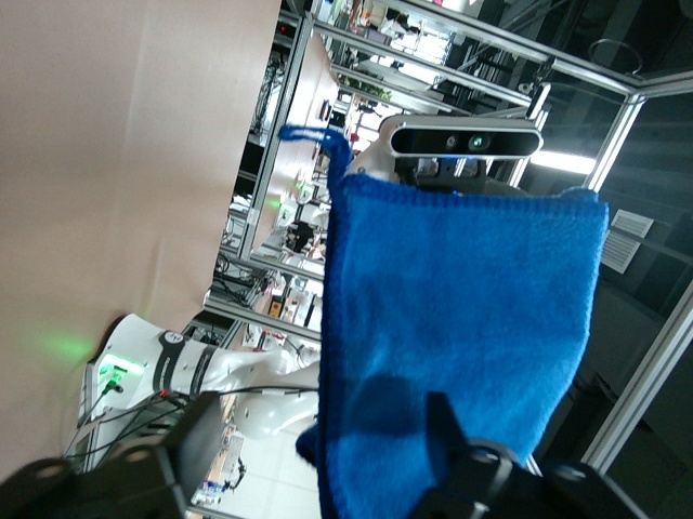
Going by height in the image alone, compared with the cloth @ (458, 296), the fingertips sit lower.
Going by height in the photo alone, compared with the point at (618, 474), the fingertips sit higher.
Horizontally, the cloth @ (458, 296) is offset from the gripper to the right.
